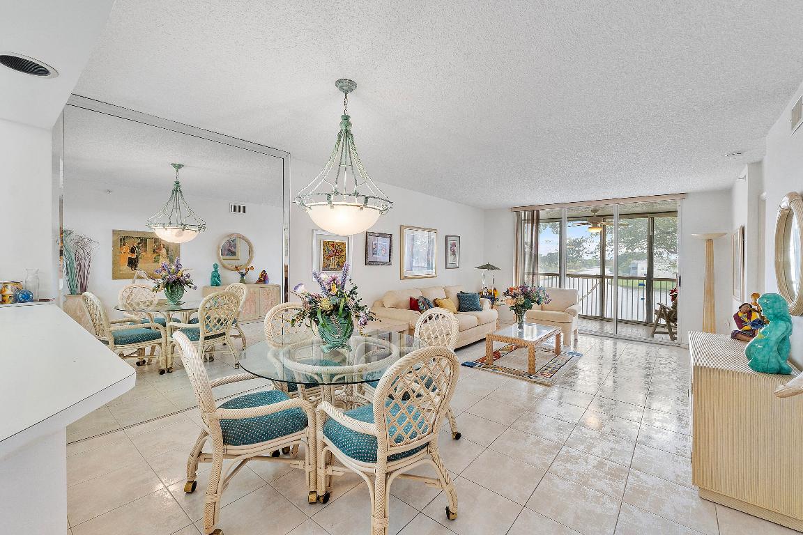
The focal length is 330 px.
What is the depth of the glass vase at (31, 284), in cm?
189.0
